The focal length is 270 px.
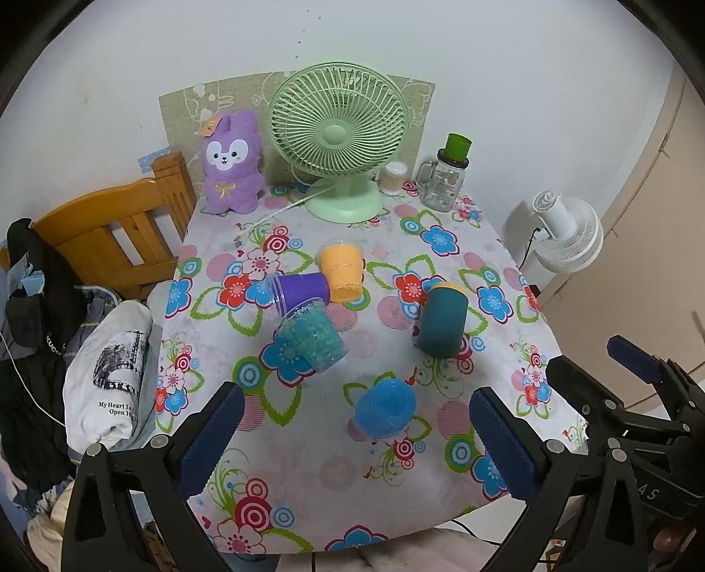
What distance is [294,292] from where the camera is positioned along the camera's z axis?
357 millimetres

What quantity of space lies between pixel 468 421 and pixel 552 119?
2.820ft

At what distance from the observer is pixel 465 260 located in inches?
20.37

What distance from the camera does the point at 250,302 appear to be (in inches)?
16.33

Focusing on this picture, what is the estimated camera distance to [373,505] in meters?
0.27

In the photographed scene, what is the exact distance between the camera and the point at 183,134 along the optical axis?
414mm

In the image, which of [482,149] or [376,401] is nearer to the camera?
[376,401]

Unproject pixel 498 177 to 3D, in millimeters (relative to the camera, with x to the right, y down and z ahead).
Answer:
(447, -406, 692)

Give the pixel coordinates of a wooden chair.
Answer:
(109,233)

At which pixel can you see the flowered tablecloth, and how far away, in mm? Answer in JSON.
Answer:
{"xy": [397, 493], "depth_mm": 285}

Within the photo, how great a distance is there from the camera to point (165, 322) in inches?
14.79

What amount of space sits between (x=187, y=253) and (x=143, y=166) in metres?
0.28

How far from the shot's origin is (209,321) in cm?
38.8

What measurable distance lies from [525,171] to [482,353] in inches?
26.82

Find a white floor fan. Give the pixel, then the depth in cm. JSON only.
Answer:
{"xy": [569, 233], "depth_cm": 64.6}

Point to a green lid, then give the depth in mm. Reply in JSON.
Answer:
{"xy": [457, 147], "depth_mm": 464}

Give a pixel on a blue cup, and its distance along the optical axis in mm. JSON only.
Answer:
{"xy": [384, 409], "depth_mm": 270}

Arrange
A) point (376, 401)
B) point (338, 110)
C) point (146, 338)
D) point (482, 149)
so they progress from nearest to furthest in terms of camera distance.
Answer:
1. point (376, 401)
2. point (338, 110)
3. point (146, 338)
4. point (482, 149)

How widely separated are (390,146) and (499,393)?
423 millimetres

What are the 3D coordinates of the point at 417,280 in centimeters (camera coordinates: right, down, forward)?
(11.2, -4.7, 47.4)

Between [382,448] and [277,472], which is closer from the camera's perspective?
[277,472]

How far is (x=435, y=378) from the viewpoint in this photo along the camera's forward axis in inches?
14.87

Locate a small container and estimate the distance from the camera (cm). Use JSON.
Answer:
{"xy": [392, 178], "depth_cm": 57.2}
